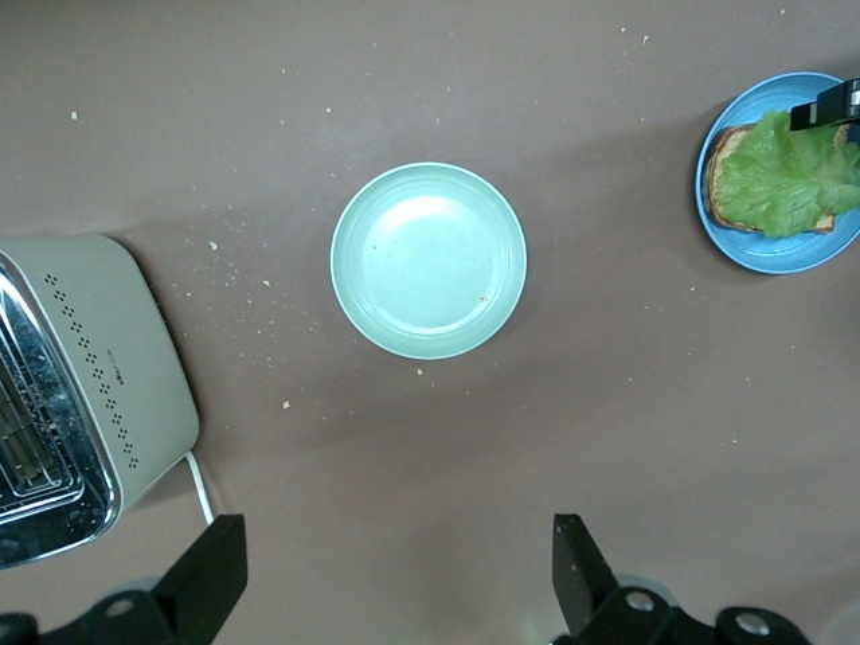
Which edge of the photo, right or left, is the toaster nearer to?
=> left
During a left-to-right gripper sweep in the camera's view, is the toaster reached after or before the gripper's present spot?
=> before
